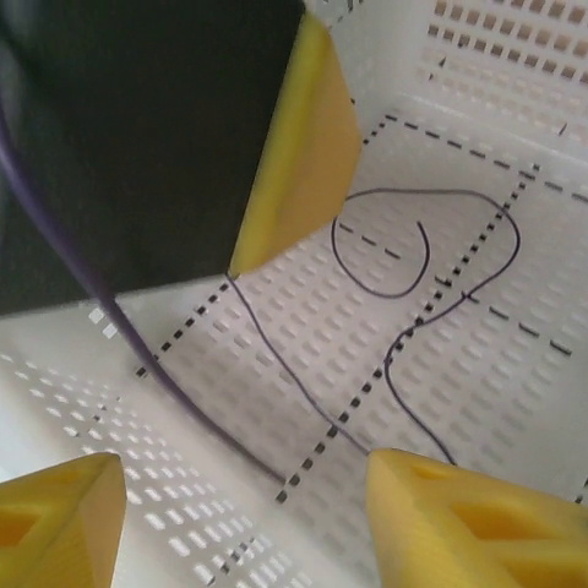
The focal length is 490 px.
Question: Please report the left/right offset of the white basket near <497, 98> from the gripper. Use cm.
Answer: Right: 16.6 centimeters

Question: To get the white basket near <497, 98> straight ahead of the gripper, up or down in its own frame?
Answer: Up

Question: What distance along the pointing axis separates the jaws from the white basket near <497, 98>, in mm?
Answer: About 265 millimeters

